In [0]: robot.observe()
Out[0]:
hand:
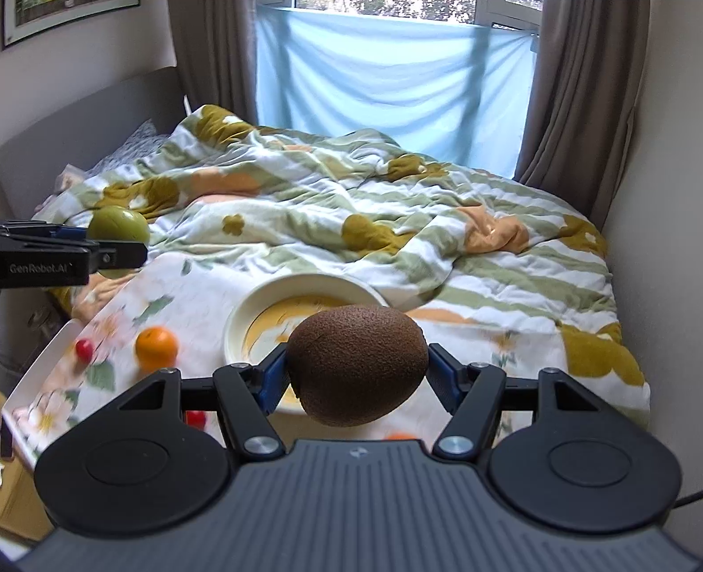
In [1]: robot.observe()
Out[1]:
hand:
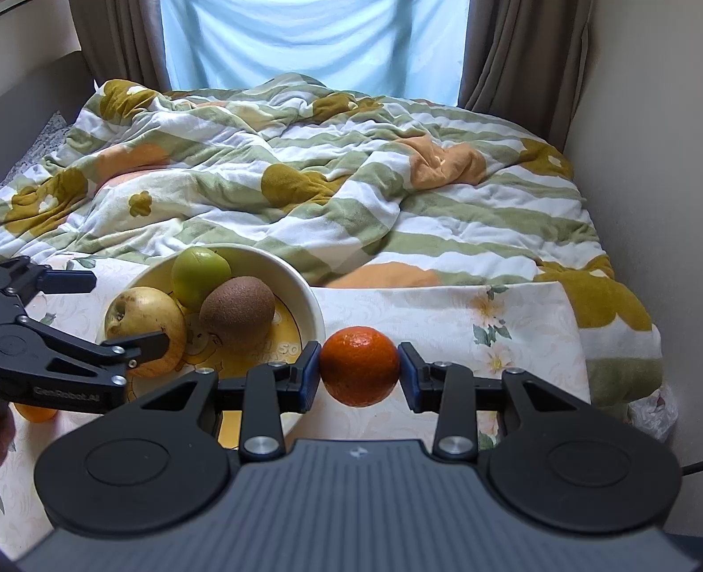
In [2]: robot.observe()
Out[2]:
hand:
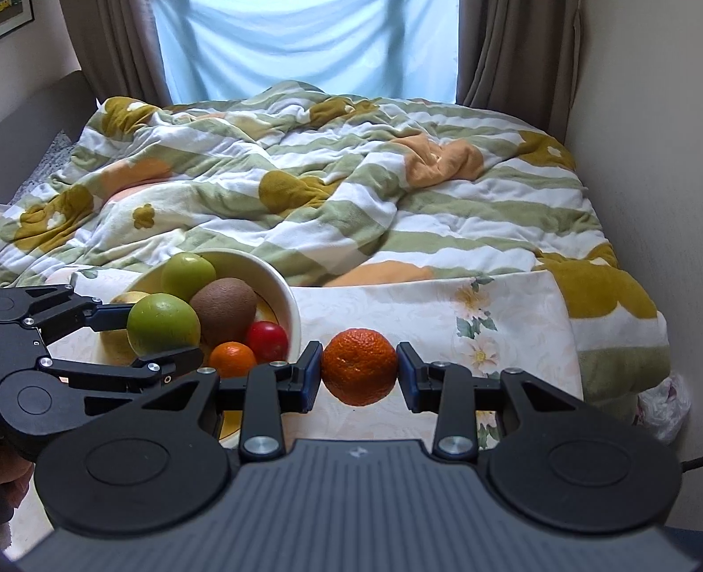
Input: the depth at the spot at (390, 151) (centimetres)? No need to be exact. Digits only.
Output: 69
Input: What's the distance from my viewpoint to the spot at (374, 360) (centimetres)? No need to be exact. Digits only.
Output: 12
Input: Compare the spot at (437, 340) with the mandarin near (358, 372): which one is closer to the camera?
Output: mandarin near (358, 372)
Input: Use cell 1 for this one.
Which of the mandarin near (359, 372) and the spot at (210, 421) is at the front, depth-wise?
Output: spot at (210, 421)
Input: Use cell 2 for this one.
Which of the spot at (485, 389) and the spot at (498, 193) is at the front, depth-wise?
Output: spot at (485, 389)
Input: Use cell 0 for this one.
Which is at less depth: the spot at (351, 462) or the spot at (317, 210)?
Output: spot at (351, 462)
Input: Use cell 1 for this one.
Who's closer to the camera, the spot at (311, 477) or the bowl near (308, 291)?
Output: spot at (311, 477)
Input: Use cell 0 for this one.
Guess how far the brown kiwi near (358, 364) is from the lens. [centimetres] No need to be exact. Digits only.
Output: 11
